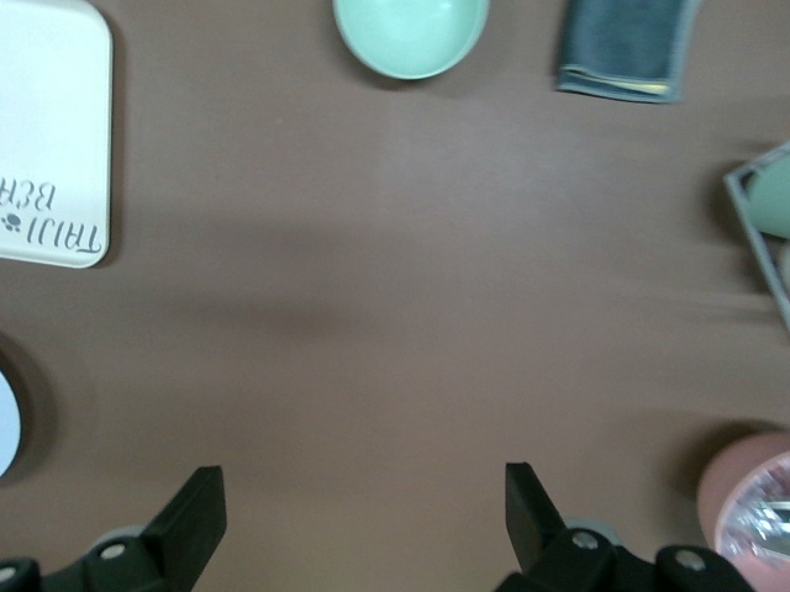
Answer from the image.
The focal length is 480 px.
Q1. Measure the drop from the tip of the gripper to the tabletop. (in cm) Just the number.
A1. 37.6

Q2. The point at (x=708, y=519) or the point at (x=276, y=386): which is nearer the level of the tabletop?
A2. point at (x=276, y=386)

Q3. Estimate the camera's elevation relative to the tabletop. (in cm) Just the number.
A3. 52.4

